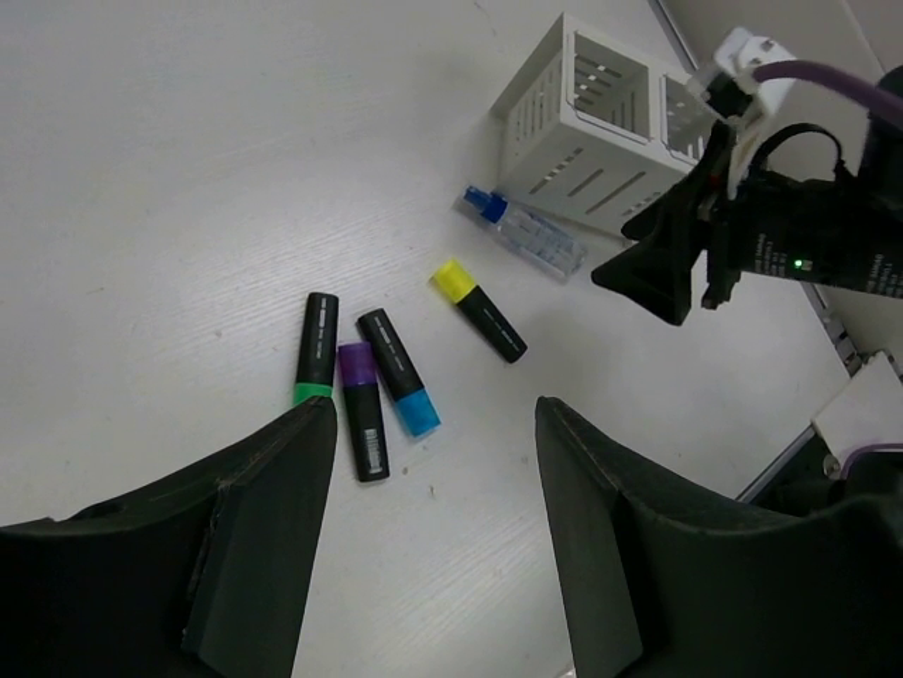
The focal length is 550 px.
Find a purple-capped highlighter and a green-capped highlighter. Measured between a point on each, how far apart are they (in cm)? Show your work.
Purple-capped highlighter: at (356, 356), depth ≈ 41.7 cm
Green-capped highlighter: at (320, 314), depth ≈ 41.5 cm
Gap across the image ≈ 4.1 cm
Depth gap = 41.7 − 41.5 = 0.2 cm
Total distance = √(gap across the image² + depth gap²) = √(4.1² + 0.2²) = 4.1 cm
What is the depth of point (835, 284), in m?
0.309
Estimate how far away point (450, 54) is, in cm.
54.1
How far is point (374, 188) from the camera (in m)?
0.474
